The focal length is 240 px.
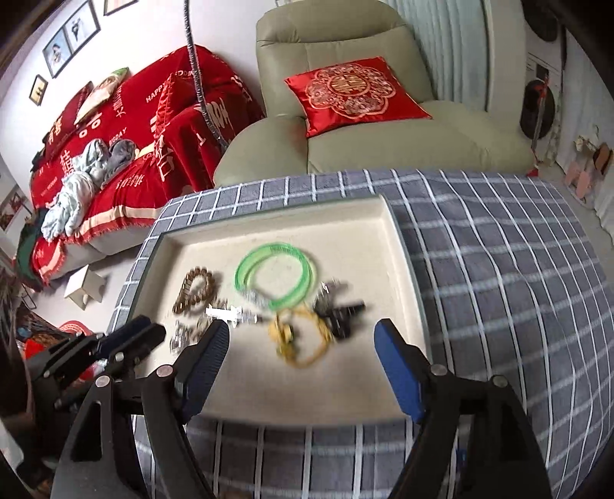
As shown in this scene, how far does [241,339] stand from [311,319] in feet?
0.219

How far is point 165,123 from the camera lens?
0.698 m

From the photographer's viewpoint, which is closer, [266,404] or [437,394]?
[437,394]

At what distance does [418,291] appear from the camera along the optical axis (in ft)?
0.531

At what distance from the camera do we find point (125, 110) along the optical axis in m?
0.922

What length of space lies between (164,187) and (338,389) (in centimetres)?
80.9

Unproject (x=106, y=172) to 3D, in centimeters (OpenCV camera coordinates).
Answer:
(-111.1, -51.7, 93.6)

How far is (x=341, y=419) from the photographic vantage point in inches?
5.86

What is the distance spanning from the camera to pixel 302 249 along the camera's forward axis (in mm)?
251

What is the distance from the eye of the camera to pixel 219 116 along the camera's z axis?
0.824 metres

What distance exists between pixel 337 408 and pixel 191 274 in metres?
0.198

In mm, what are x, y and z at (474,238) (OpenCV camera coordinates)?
(195, -27, 212)

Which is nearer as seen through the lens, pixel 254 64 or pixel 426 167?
pixel 426 167

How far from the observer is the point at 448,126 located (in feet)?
1.702

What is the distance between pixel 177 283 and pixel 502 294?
0.364 meters

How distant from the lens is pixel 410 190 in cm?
27.4

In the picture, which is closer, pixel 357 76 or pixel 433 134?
pixel 433 134

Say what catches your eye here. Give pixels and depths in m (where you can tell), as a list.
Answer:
- metal lamp pole [196, 76]: 0.483 m
- bangle [276, 276]
